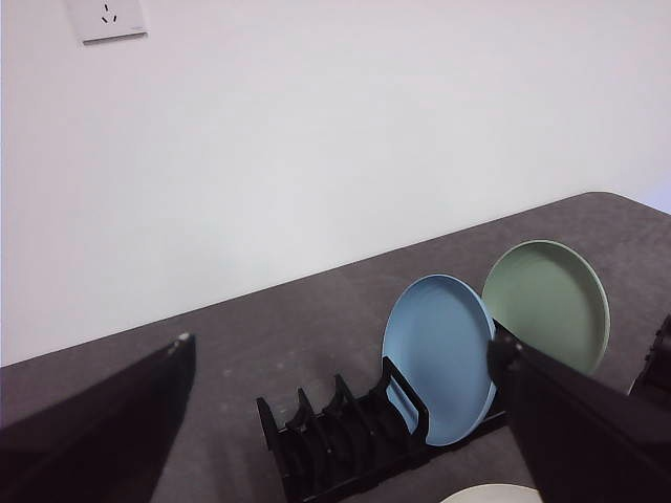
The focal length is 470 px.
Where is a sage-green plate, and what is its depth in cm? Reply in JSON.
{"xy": [549, 300], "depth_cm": 62.9}
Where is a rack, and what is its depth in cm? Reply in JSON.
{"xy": [336, 444], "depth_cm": 57.6}
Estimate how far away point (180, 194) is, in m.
0.79
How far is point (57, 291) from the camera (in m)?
0.78
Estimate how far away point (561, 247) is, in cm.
61.3
